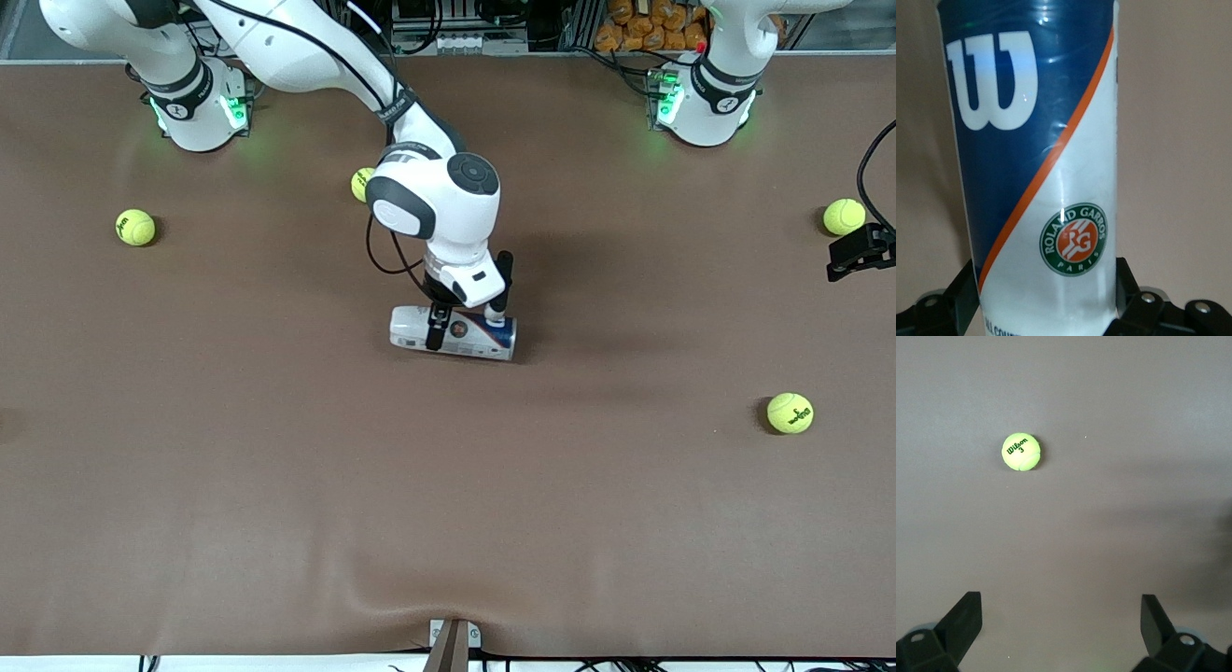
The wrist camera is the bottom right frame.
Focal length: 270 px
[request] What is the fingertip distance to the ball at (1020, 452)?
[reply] 353 mm
